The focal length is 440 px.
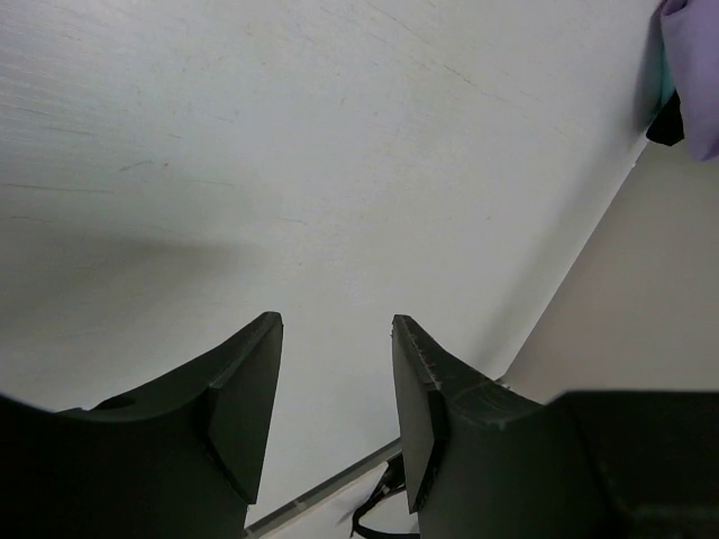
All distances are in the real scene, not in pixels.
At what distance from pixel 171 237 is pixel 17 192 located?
5.3 centimetres

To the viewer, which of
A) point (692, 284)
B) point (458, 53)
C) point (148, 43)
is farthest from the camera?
point (692, 284)

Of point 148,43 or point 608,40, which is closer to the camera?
point 148,43

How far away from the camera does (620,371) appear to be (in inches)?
27.21

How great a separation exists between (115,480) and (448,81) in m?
0.24

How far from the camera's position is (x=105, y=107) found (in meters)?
0.13

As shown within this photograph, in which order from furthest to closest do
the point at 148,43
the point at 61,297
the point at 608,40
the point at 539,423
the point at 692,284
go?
the point at 692,284, the point at 608,40, the point at 61,297, the point at 148,43, the point at 539,423

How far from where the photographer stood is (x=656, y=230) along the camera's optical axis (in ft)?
2.19

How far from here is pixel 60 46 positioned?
0.12 m

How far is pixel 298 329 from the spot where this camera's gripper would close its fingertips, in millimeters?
121

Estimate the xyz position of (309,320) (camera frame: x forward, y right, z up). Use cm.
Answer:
(27.0, -2.5, -2.9)

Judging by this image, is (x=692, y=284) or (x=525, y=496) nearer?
(x=525, y=496)

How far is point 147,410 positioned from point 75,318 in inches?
4.58

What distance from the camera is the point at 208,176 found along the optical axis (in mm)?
170

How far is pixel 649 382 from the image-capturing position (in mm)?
665

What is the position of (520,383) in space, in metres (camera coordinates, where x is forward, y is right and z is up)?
(0.794, 0.307, -0.198)

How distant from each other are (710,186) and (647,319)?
0.686ft

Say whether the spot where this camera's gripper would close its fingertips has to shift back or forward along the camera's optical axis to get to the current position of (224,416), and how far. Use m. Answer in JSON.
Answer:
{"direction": "back", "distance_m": 0.060}

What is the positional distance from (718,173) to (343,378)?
64.0 cm

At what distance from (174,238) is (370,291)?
0.15 metres

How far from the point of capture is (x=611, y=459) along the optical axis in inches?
1.24

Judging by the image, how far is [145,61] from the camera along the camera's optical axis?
0.13m

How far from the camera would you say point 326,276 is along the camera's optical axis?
0.846 feet

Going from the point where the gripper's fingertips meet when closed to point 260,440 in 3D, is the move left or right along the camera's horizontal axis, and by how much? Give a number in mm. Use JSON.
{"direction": "left", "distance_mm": 20}

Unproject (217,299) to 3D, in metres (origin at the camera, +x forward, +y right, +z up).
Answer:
(0.208, -0.063, -0.012)

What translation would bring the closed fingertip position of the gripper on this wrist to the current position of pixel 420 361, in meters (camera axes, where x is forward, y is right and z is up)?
(-0.049, 0.021, -0.003)
